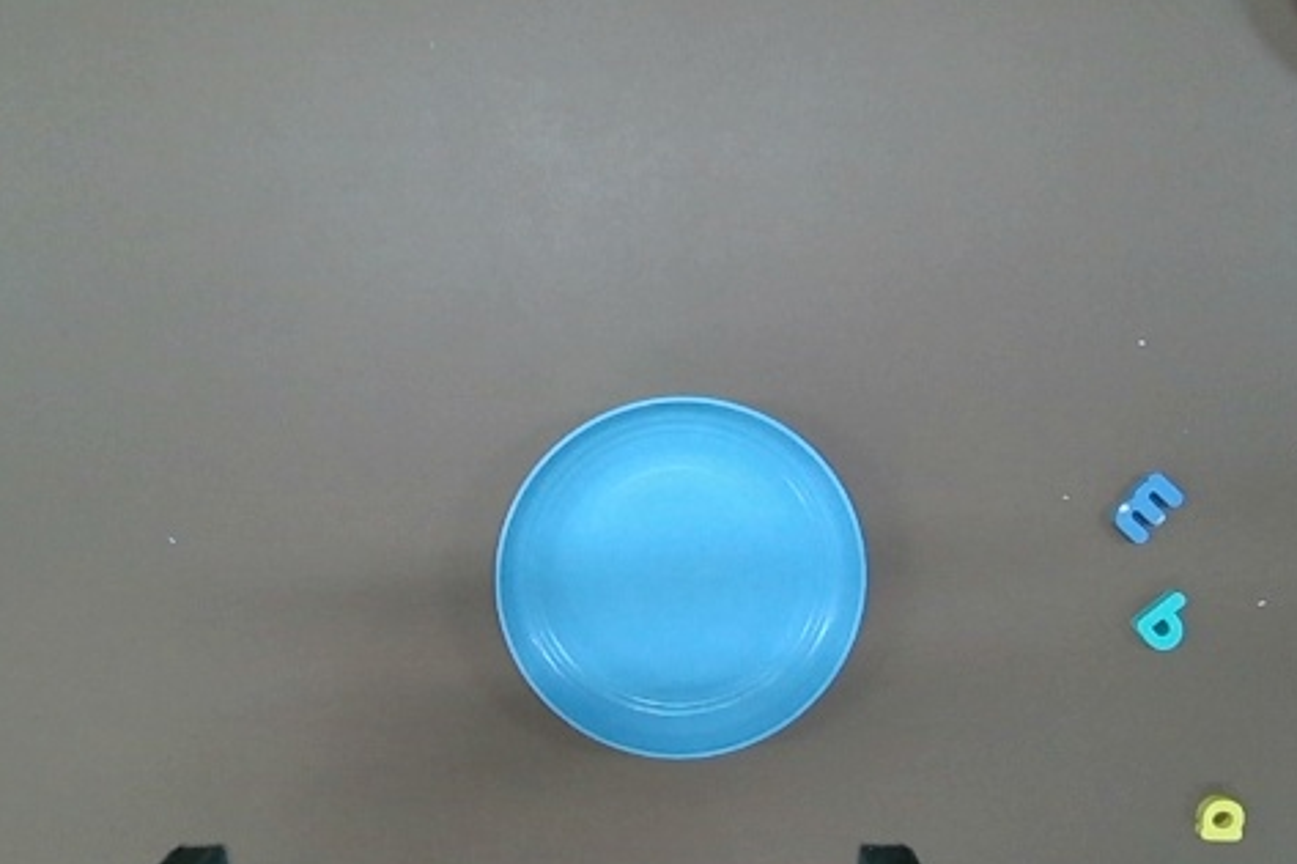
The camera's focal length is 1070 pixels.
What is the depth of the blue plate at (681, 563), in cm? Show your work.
Real size ≈ 19.6 cm
Edges: (497, 578), (865, 578)
Apparent size = 865 - 497 = 368 px
Depth = focal length · real size / apparent size = 1070 · 19.6 / 368 = 57.0 cm
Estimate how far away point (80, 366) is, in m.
0.574
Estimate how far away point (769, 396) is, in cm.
57.8
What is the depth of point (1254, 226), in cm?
56.7
